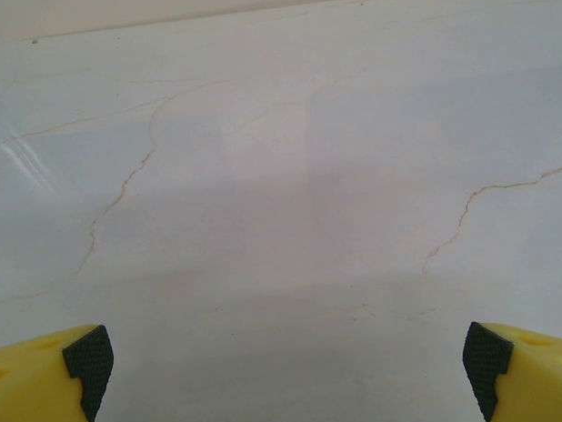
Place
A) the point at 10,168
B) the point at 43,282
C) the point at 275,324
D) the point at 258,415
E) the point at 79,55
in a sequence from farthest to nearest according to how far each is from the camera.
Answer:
the point at 79,55 > the point at 10,168 > the point at 43,282 > the point at 275,324 > the point at 258,415

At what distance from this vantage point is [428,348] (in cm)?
15.2

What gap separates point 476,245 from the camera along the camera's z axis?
0.594 ft

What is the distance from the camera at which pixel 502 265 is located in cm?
17.3

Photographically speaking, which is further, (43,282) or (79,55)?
(79,55)

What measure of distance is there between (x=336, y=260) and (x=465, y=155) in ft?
0.37

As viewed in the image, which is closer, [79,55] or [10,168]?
[10,168]

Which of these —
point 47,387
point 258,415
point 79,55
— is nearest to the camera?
point 47,387

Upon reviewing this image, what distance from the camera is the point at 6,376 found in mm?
68

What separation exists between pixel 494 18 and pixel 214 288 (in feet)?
1.16

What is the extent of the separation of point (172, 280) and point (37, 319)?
6.8cm

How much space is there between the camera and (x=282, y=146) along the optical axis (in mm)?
242

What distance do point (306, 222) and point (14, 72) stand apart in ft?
1.13

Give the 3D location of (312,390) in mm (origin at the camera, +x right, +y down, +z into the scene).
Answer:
(13, 73, 146)

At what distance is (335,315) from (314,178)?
0.09 meters

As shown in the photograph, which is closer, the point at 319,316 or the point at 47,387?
the point at 47,387

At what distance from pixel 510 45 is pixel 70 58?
41.0 cm

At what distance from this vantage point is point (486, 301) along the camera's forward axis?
16.2 centimetres

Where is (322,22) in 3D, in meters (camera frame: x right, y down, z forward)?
(0.042, -0.189, 0.356)

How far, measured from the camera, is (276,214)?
206 mm

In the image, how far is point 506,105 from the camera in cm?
24.9

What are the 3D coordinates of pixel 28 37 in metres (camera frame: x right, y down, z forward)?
(-0.277, -0.190, 0.388)

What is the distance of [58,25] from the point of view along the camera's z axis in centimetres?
38.3
